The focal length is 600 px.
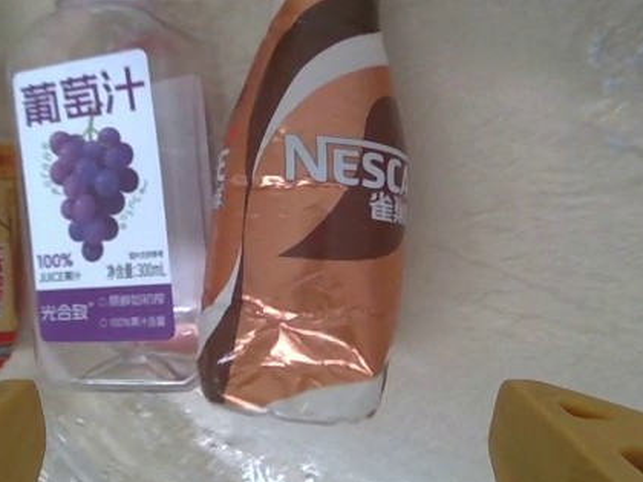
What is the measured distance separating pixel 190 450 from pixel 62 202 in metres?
0.110

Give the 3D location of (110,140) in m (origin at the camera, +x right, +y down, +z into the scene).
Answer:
(-0.068, -0.032, 0.187)

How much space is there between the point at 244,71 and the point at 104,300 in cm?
9.6

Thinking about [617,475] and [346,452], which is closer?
[617,475]

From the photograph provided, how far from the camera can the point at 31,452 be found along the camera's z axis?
0.294 feet

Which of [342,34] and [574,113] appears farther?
[574,113]

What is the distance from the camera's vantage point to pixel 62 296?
0.196 m

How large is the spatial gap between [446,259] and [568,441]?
13.3 cm

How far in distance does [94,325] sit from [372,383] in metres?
0.093

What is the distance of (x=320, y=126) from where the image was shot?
0.159m

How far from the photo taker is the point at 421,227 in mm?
209

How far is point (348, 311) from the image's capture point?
160 mm

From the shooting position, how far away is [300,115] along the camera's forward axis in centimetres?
16.0

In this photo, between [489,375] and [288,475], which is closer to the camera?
[489,375]

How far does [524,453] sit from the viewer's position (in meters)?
0.089

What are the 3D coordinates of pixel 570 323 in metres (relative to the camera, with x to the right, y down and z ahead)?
(0.078, 0.026, 0.202)

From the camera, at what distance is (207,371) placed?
0.167 m
